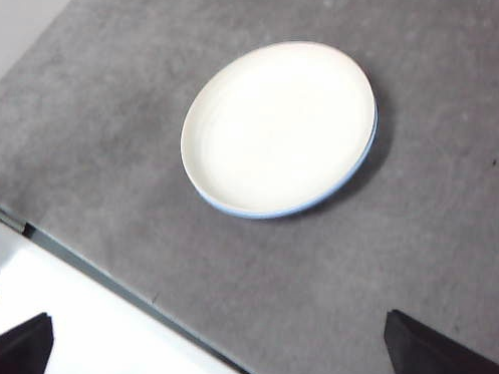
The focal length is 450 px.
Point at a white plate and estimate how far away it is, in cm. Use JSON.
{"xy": [278, 130], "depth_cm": 48.1}
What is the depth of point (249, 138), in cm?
49.3
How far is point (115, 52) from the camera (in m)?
0.694
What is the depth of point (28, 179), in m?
0.624
